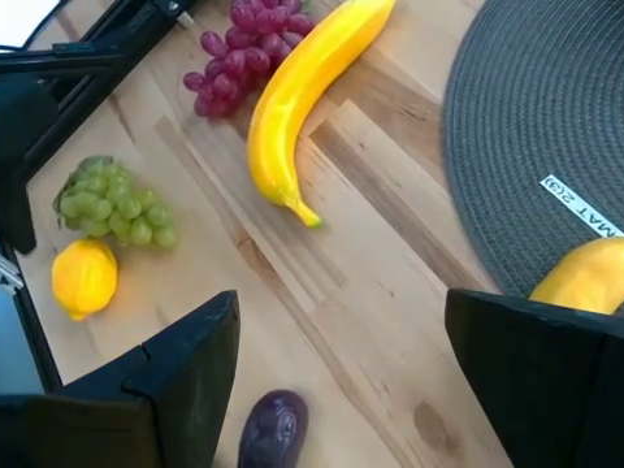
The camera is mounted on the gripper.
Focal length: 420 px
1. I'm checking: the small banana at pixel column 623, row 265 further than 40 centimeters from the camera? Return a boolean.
false
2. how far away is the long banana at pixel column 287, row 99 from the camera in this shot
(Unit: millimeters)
approx. 322 millimeters
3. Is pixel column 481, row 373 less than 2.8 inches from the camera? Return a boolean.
false
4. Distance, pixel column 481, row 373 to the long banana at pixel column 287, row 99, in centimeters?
approx. 27.3 centimeters
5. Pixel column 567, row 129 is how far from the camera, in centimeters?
approx. 27.1 centimeters
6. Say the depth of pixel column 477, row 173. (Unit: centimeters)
approx. 28.6 centimeters
